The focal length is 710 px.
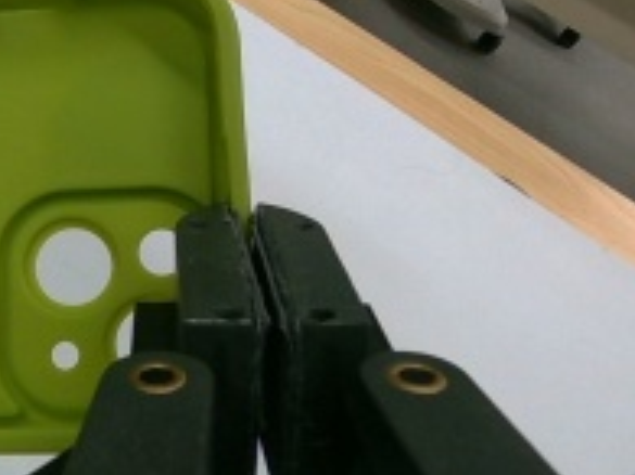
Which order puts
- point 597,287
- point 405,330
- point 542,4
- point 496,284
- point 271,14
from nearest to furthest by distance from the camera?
point 405,330, point 496,284, point 597,287, point 271,14, point 542,4

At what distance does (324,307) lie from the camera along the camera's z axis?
0.244 ft

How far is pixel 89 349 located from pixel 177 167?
28 millimetres

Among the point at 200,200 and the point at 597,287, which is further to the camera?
the point at 597,287

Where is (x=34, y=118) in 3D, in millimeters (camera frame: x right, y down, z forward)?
(-41, -17, 96)

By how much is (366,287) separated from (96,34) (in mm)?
231

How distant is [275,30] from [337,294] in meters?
0.367

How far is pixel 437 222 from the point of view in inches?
14.44

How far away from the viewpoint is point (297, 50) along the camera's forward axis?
0.416 m

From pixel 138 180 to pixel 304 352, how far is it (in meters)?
0.040

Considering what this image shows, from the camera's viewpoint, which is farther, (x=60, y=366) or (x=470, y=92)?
(x=470, y=92)

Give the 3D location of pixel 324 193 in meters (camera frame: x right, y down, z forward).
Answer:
(0.002, -0.021, 0.345)

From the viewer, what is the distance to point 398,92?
47.4 cm

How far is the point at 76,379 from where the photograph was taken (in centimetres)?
9.4

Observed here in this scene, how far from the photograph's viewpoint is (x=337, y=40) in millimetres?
483

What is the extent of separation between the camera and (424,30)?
1.871 m

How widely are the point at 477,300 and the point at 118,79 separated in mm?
269

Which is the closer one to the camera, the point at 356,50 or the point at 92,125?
the point at 92,125

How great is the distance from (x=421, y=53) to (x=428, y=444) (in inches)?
71.17

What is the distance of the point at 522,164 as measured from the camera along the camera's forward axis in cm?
47.6

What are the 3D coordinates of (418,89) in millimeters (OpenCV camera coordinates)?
(64, -98, 485)

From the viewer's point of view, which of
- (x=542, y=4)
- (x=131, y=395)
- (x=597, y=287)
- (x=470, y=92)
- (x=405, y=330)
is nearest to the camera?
(x=131, y=395)

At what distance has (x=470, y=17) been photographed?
1853 mm
